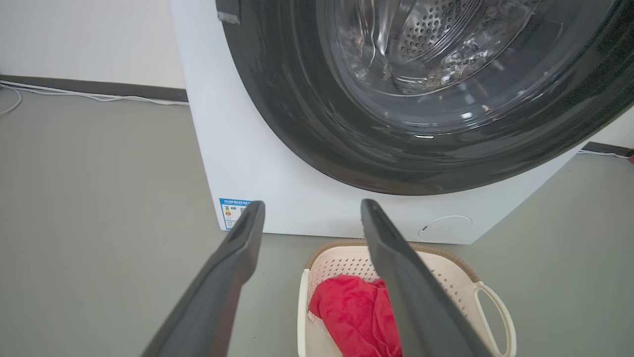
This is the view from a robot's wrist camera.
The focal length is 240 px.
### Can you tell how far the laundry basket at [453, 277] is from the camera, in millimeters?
473 mm

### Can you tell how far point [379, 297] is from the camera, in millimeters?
465 mm

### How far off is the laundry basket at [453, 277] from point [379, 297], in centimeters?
15.3 cm

